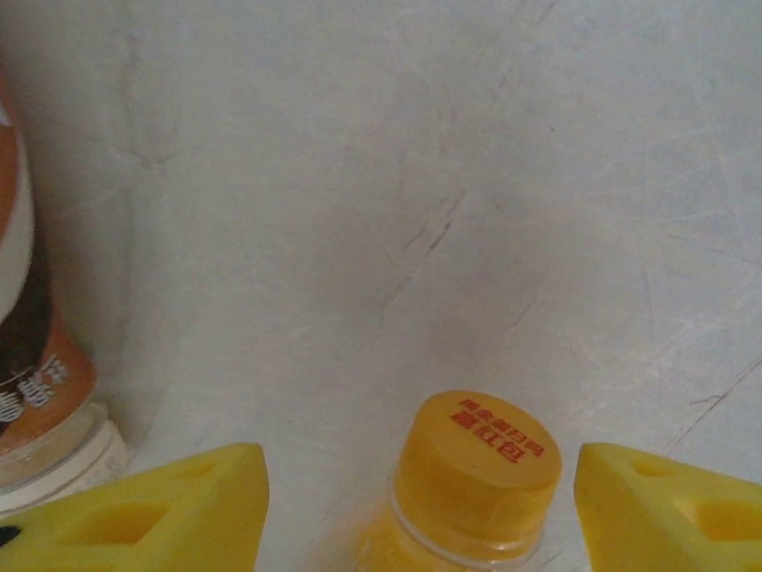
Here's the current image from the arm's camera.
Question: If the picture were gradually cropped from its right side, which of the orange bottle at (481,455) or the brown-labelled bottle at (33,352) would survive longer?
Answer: the brown-labelled bottle

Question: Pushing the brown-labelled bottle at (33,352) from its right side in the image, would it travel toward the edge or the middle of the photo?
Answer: the edge

